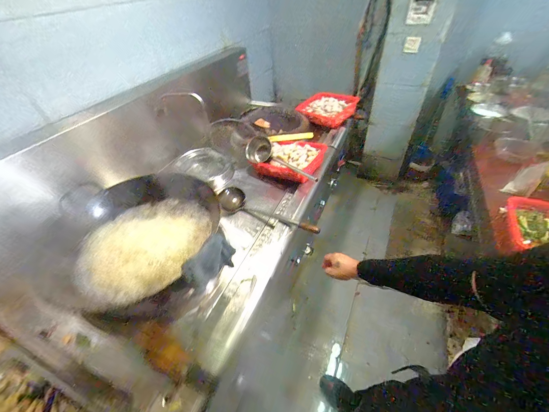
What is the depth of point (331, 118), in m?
1.501
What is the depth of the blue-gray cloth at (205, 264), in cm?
65.3
